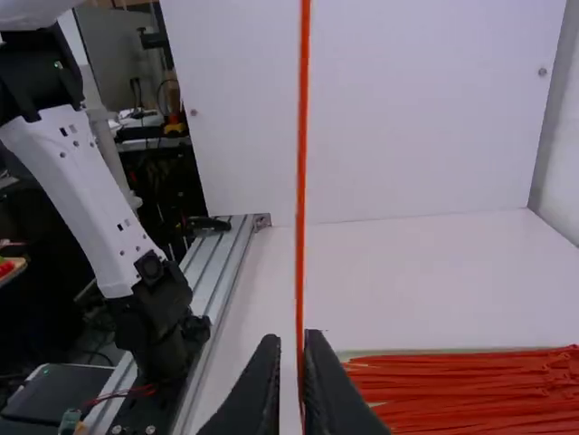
- farther object (the point at (x=46, y=99) | the point at (x=316, y=113)): The point at (x=316, y=113).
- camera-to-point at (x=382, y=169) distance: 816 mm.
- the point at (x=368, y=279) depth (from camera): 658 mm.
